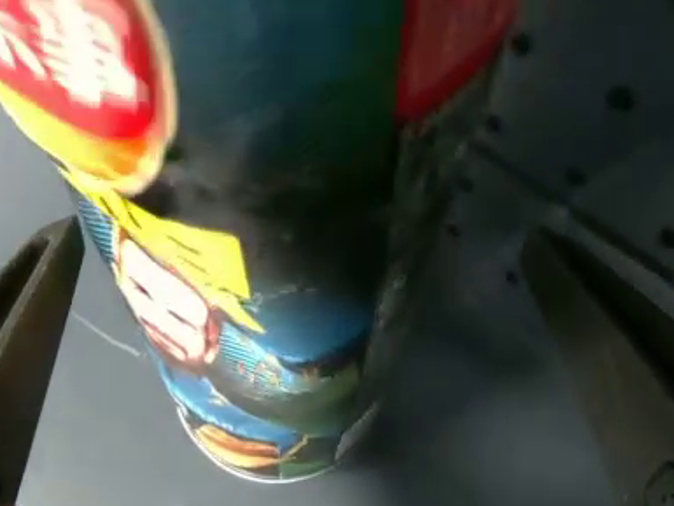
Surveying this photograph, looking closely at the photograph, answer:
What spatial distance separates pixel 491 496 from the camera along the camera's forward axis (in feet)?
0.638

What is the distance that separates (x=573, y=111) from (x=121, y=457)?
17.1cm

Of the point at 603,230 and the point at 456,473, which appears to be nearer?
the point at 603,230

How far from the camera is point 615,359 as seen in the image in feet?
0.316

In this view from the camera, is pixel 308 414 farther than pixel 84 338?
No

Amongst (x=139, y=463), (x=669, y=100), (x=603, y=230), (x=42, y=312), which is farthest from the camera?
(x=139, y=463)

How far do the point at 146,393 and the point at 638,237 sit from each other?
0.525 feet

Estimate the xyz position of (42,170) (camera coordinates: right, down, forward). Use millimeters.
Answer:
(-138, -39, 258)

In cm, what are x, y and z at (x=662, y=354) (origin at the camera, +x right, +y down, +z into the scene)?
(4.8, 1.5, 9.2)

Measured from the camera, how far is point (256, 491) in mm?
189

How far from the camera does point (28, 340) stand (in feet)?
0.292

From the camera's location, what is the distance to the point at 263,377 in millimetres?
98

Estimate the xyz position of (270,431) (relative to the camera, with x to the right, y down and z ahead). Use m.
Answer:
(-0.015, 0.038, 0.124)

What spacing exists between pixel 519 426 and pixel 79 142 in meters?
0.187

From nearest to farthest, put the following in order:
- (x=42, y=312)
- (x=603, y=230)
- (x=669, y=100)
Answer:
1. (x=42, y=312)
2. (x=669, y=100)
3. (x=603, y=230)

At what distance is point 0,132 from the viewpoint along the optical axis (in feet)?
0.888

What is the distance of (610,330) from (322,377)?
0.047 meters

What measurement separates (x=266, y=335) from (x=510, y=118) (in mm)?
94

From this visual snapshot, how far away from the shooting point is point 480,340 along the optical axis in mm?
221

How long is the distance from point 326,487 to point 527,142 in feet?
0.404

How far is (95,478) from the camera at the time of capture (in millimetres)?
186

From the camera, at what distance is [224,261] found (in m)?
0.069
